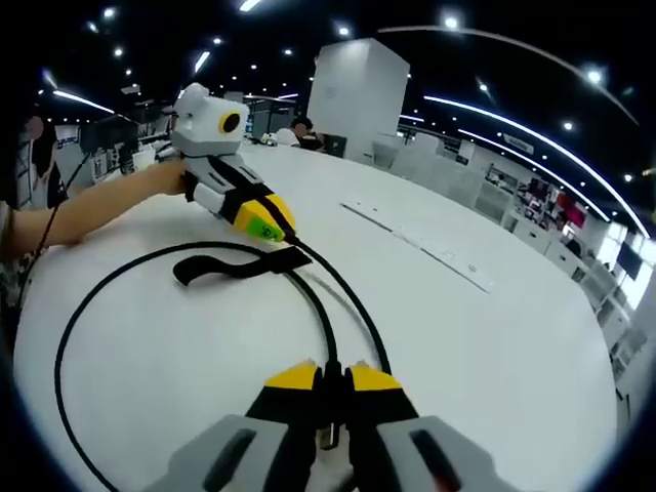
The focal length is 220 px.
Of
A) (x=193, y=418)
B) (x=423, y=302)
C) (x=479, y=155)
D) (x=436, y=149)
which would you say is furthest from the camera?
(x=479, y=155)

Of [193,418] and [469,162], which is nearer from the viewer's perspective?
[193,418]

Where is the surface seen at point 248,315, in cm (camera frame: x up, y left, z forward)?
(-4.0, 6.1, 14.7)

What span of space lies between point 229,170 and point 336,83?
321.7cm

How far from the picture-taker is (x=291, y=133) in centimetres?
207.1

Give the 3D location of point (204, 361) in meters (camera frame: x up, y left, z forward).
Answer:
(-0.063, 0.079, 0.107)

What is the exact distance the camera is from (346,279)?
205 mm

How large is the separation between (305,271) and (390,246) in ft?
0.434

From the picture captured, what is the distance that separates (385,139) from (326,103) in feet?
3.780

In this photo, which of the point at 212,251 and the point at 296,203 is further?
the point at 296,203

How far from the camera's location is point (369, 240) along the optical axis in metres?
0.287

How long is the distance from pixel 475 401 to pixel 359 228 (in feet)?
0.867

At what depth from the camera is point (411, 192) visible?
652 mm

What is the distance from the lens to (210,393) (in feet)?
0.299

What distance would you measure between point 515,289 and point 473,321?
167 mm

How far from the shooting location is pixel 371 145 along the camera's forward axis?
2582 millimetres

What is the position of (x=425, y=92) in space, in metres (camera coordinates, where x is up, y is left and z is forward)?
(3.792, -2.128, 3.414)

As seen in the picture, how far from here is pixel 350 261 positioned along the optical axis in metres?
0.232

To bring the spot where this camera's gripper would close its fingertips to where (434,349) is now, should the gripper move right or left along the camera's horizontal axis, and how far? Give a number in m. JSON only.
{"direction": "right", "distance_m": 0.070}

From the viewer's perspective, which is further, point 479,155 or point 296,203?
point 479,155

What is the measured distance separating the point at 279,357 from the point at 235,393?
1.48 inches

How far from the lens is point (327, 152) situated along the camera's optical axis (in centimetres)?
250.0

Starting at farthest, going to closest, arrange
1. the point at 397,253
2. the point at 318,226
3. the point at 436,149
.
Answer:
the point at 436,149, the point at 318,226, the point at 397,253

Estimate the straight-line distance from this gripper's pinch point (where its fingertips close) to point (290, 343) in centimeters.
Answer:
3.9

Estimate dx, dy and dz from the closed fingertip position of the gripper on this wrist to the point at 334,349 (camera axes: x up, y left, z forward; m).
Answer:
(-0.002, 0.009, 0.004)

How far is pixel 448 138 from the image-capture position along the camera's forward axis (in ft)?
15.997

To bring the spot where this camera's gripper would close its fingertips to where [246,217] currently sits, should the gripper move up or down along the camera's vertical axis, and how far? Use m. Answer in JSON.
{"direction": "up", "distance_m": 0.093}
